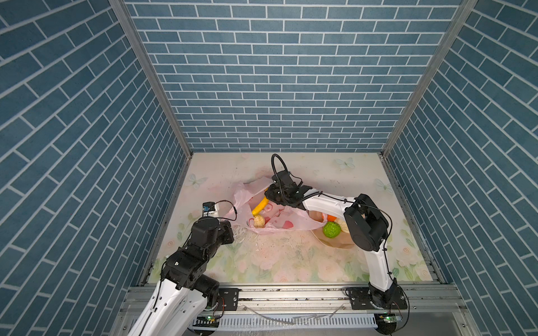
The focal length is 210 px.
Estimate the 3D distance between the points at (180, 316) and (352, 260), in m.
0.64
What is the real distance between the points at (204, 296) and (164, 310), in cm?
19.4
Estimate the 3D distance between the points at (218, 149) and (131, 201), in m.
0.57
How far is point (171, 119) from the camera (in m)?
1.06
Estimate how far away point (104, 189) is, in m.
0.66
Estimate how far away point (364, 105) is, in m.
1.03
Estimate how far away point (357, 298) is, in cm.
75.0
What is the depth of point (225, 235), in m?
0.66
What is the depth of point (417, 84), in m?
0.95
